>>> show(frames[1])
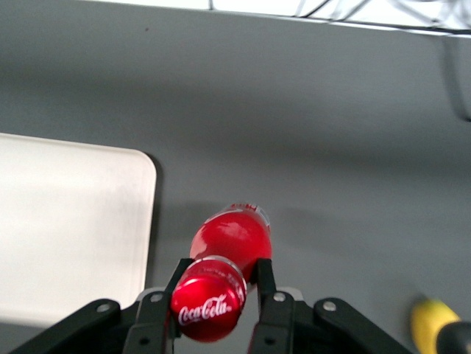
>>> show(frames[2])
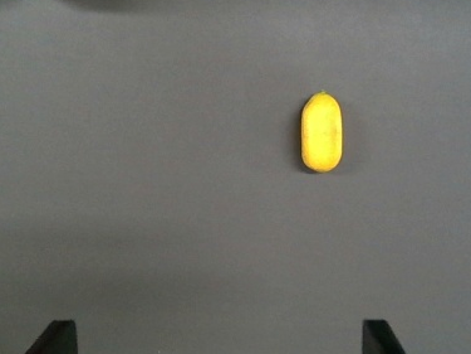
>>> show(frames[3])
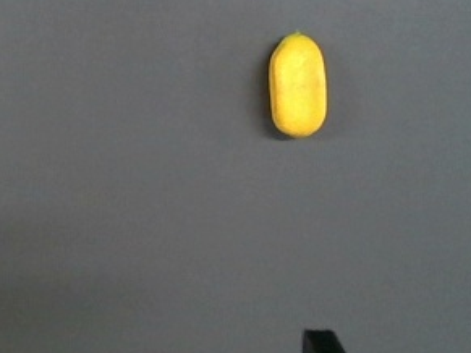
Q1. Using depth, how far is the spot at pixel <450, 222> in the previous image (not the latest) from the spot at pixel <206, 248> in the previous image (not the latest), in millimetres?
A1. roughly 296mm

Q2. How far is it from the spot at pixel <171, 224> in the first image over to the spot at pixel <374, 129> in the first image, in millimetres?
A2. Looks like 330mm.

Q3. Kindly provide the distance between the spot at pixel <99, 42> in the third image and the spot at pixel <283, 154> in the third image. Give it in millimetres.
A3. Roughly 193mm in a straight line.

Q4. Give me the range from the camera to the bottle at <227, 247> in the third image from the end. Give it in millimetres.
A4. Maybe 145mm.

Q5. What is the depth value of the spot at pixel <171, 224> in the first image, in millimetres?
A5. The camera is 418mm from the spot at pixel <171, 224> in the first image.

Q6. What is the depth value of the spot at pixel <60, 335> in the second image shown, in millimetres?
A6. I'd say 134mm.

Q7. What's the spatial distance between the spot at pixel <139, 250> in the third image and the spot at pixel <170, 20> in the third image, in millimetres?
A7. I'd say 211mm.

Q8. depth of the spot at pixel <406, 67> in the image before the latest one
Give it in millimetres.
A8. It's about 552mm away.

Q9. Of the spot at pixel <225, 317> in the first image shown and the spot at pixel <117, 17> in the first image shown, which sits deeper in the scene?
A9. I'd go with the spot at pixel <117, 17> in the first image shown.

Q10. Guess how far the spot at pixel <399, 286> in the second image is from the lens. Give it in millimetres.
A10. Around 594mm.

